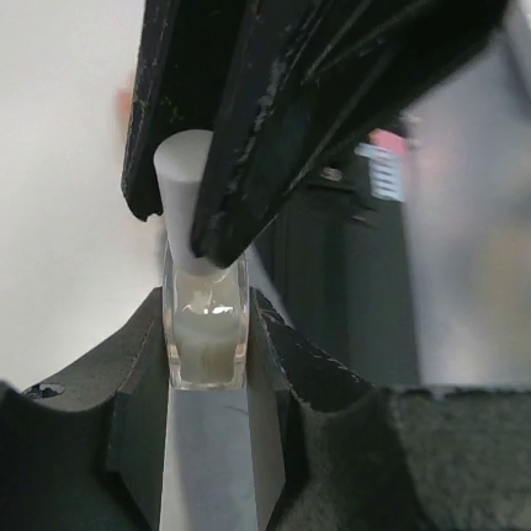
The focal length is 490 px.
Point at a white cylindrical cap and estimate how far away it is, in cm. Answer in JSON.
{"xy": [180, 155], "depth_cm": 9.8}
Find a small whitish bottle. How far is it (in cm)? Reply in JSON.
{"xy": [205, 296], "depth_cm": 11.5}
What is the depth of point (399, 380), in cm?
42.0
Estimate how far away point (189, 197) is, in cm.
9.8
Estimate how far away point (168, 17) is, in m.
0.086
